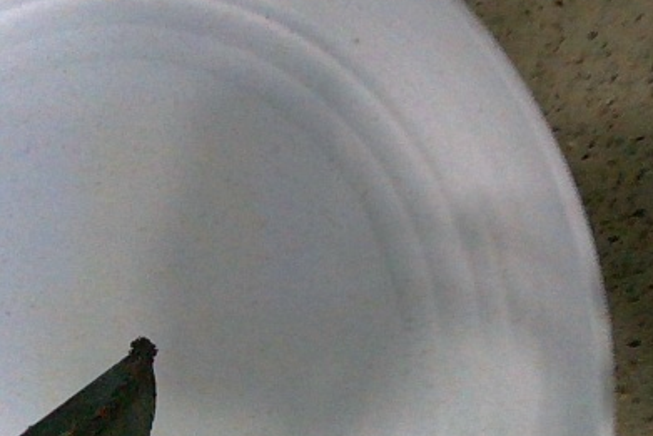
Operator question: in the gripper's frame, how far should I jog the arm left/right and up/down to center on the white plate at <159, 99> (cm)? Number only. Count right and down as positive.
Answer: -5.5, -2.0
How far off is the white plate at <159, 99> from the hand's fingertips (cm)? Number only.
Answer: 8.7
